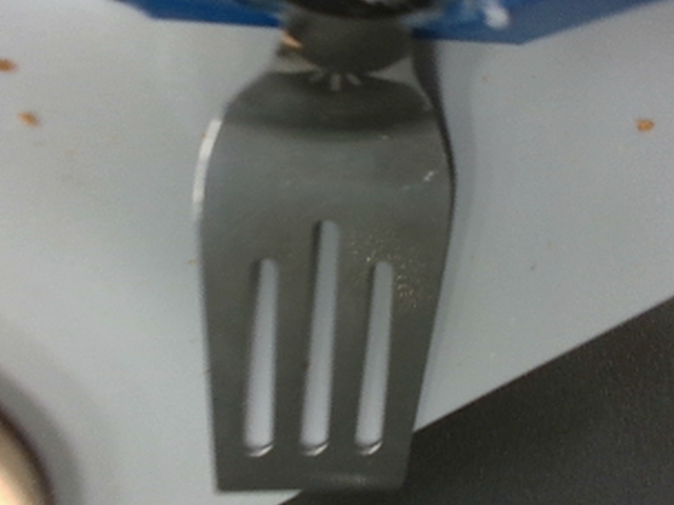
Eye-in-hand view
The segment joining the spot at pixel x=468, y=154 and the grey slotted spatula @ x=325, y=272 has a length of 3.3 cm.
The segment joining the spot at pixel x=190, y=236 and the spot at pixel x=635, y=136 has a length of 7.8 cm.
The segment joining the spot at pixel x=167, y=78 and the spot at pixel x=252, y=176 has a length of 2.0 cm.
